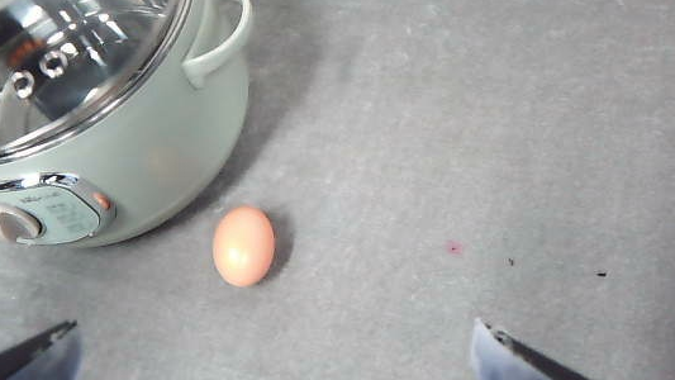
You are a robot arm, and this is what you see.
1. Please find the distance between the egg at 245,233 and the gripper's fingertips.
25.4 centimeters
